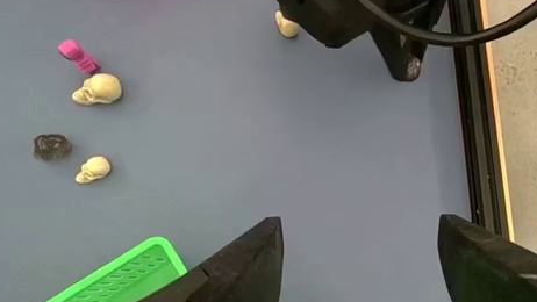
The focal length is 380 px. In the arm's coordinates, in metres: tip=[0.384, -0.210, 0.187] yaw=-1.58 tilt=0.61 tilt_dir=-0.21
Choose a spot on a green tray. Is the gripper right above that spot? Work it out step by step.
Green tray: at (148, 266)
Spot straight below the gripper: (302, 255)
Gap right in the picture ≈ -0.104 m
Gap up in the picture ≈ -0.009 m
Picture right, in the arm's axes = (cos(yaw), sin(yaw)) = (cos(-1.58), sin(-1.58)) = (-0.009, -1.000)
Picture up, in the arm's axes = (-sin(yaw), cos(yaw)) = (1.000, -0.009)
Move = gap right × picture right + gap up × picture up = -0.104 × (-0.009, -1.000) + (-0.009) × (1.000, -0.009) = (-0.008, 0.104) m
Goal = tip + move = (0.384, -0.210) + (-0.008, 0.104) = (0.376, -0.106) m
Length of the move = √((-0.008)² + 0.104²) = 0.104 m
Lined up (within 0.02 m)? 0.104 ≥ 0.02, so no
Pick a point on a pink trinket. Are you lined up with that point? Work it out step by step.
Pink trinket: at (71, 49)
Spot straight below the gripper: (302, 255)
Gap right in the picture ≈ -0.164 m
Gap up in the picture ≈ 0.134 m
Picture right, in the arm's axes = (cos(yaw), sin(yaw)) = (cos(-1.58), sin(-1.58)) = (-0.009, -1.000)
Picture up, in the arm's axes = (-sin(yaw), cos(yaw)) = (1.000, -0.009)
Move = gap right × picture right + gap up × picture up = -0.164 × (-0.009, -1.000) + 0.134 × (1.000, -0.009) = (0.135, 0.163) m
Goal = tip + move = (0.384, -0.210) + (0.135, 0.163) = (0.519, -0.047) m
Length of the move = √(0.135² + 0.163²) = 0.212 m
Lined up (within 0.02 m)? 0.212 ≥ 0.02, so no
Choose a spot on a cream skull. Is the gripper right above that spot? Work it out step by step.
Cream skull: at (99, 90)
Spot straight below the gripper: (302, 255)
Gap right in the picture ≈ -0.150 m
Gap up in the picture ≈ 0.114 m
Picture right, in the arm's axes = (cos(yaw), sin(yaw)) = (cos(-1.58), sin(-1.58)) = (-0.009, -1.000)
Picture up, in the arm's axes = (-sin(yaw), cos(yaw)) = (1.000, -0.009)
Move = gap right × picture right + gap up × picture up = -0.150 × (-0.009, -1.000) + 0.114 × (1.000, -0.009) = (0.115, 0.149) m
Goal = tip + move = (0.384, -0.210) + (0.115, 0.149) = (0.499, -0.061) m
Length of the move = √(0.115² + 0.149²) = 0.188 m
Lined up (within 0.02 m)? 0.188 ≥ 0.02, so no
